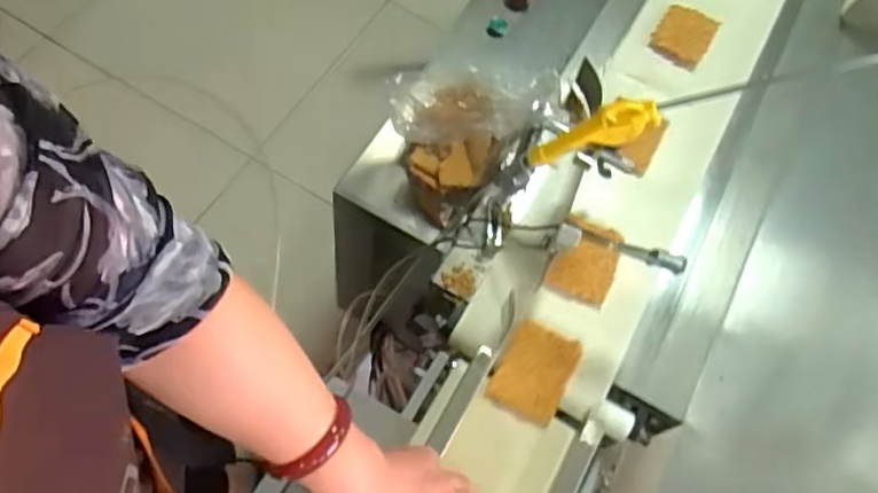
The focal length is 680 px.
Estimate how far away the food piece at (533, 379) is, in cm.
67.1
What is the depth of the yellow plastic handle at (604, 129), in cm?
65.6
